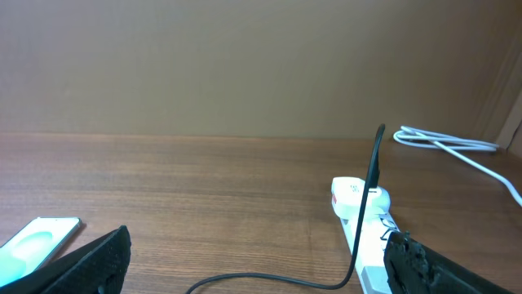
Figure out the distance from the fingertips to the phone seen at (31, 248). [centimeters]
Around 35.9 centimeters.
